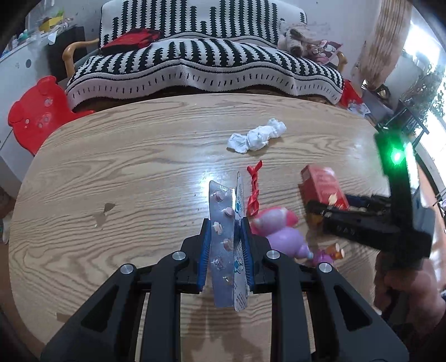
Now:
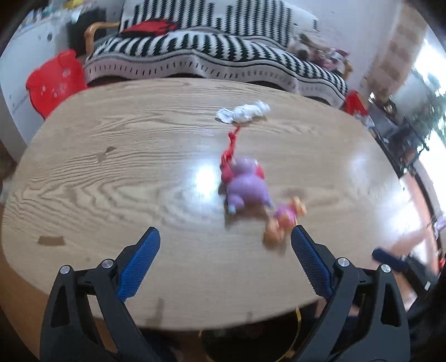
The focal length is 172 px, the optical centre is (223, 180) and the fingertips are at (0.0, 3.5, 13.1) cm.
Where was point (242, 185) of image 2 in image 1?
[278, 242]
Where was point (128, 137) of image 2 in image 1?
[127, 187]
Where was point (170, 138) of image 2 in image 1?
[179, 184]
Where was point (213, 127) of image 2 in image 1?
[227, 162]
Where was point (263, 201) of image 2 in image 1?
[301, 254]
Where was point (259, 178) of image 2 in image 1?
[292, 228]
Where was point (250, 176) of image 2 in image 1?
[283, 230]
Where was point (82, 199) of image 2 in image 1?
[93, 275]
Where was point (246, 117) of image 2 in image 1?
[263, 143]
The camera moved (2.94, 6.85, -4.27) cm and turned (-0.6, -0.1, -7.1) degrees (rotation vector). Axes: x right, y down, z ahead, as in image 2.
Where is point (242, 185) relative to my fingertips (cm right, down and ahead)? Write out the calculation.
In image 1: (278, 242)
Lens distortion: too large to triangulate
Estimated depth ≈ 20.9 cm
Right of the camera = (x − centre x) × depth ÷ focal length = (242 − 223) × 20.9 ÷ 172 = 2.3 cm
Down from the camera = (y − centre y) × depth ÷ focal length = (185 − 180) × 20.9 ÷ 172 = 0.6 cm
Offset = (right, down, depth) − fingertips = (2.3, 0.6, 20.9) − (0.0, 3.5, 13.1) = (2.3, -2.9, 7.8) cm
If I closed now, would that point be between the fingertips? no
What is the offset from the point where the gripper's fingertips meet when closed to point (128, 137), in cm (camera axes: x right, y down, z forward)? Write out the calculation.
In image 1: (127, 187)
Lens distortion: too large to triangulate
Estimated depth ≈ 26.4 cm
Right of the camera ≈ -17.0 cm
Down from the camera ≈ -7.8 cm
Offset = (right, down, depth) − fingertips = (-17.0, -7.8, 26.4) − (0.0, 3.5, 13.1) = (-17.0, -11.3, 13.3) cm
If I closed now, would that point be between the fingertips? no
